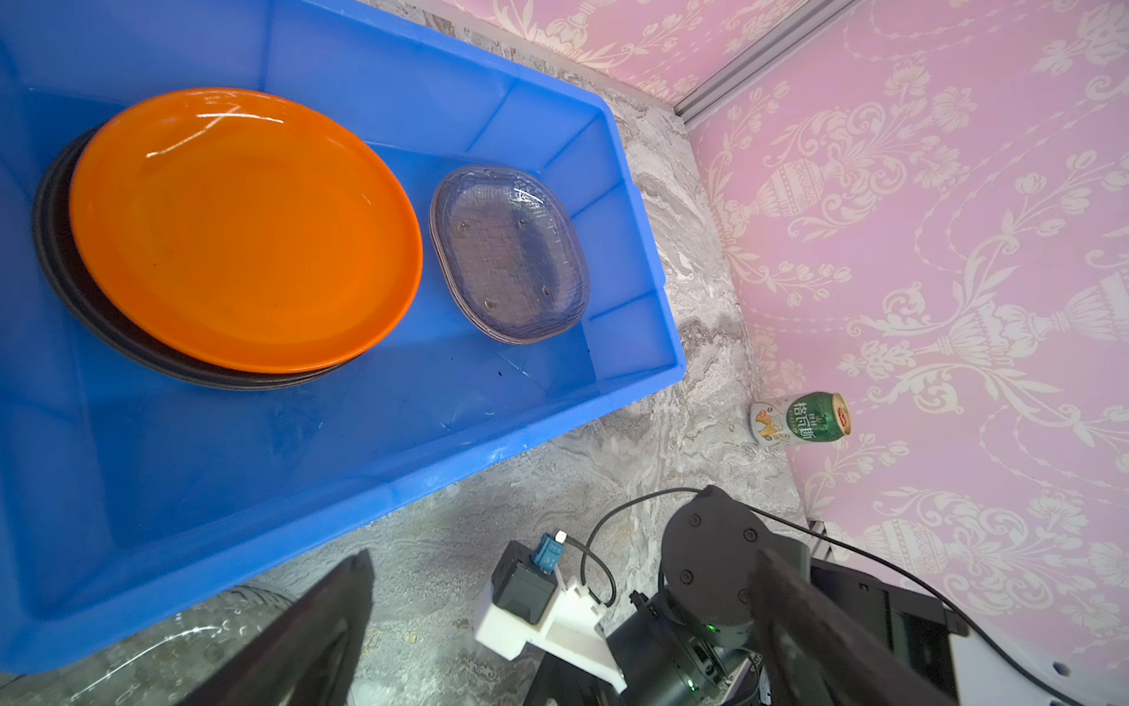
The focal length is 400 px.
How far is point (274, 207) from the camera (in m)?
0.23
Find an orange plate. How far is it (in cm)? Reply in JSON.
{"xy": [244, 233], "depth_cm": 21.3}
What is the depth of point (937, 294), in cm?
54.7
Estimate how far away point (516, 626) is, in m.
0.22
